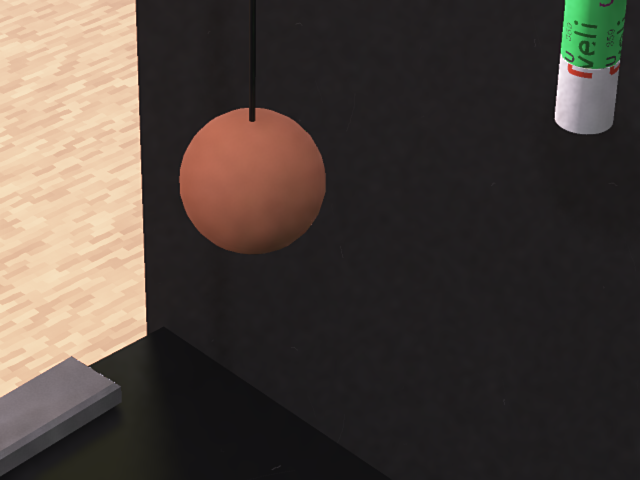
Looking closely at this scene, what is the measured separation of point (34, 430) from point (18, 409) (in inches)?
0.60

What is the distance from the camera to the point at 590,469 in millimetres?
735

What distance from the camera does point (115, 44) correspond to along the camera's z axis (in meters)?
2.427

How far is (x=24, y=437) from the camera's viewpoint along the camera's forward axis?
0.825 metres

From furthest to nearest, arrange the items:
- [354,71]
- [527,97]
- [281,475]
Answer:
[281,475] > [354,71] > [527,97]

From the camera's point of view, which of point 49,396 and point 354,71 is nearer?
point 354,71

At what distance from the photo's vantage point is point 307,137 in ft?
1.988

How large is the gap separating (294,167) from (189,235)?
27.5 centimetres

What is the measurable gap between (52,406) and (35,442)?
0.019 meters

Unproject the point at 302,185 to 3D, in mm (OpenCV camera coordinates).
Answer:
(-5, -16, 597)

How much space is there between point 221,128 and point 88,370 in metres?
0.284

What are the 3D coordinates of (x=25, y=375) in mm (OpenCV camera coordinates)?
(-268, 123, 1903)

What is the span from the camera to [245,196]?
0.591 m

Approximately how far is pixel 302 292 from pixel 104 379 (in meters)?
0.096

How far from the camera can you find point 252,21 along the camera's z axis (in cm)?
58.1

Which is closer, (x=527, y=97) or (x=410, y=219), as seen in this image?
(x=527, y=97)

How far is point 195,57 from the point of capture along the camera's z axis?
815 mm

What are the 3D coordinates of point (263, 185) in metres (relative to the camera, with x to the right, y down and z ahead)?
(-0.016, -0.015, 0.591)

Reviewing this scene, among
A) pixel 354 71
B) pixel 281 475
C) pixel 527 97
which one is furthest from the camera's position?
pixel 281 475

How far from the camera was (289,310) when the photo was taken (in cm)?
83.3

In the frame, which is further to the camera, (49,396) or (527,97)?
(49,396)

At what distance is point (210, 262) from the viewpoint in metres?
0.862

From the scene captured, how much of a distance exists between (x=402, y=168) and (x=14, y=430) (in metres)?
0.198
